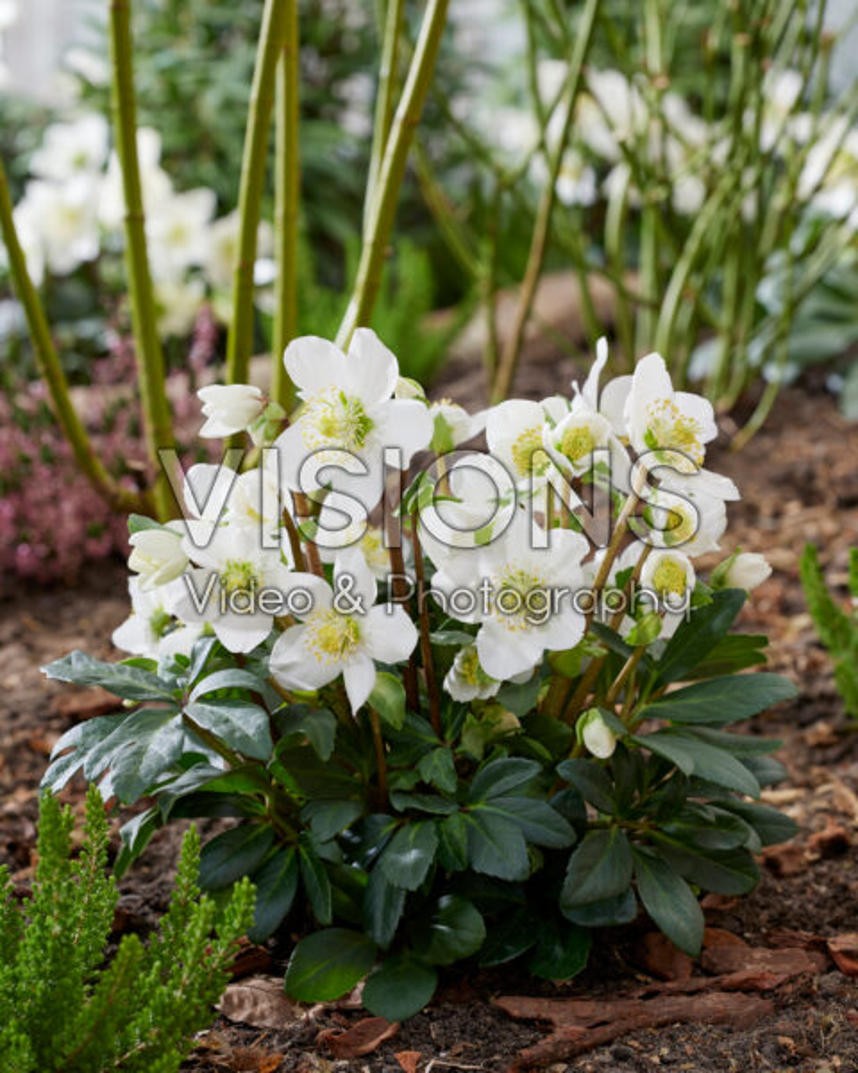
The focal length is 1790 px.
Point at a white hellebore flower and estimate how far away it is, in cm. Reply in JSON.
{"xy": [349, 417], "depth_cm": 76.7}
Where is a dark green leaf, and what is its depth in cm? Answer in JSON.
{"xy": [721, 700], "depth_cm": 82.2}
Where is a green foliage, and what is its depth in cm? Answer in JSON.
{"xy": [453, 805], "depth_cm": 79.8}
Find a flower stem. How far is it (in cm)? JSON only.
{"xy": [426, 630], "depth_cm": 81.4}
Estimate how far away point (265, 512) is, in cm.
78.8
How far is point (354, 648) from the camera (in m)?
0.775
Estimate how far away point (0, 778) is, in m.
1.048
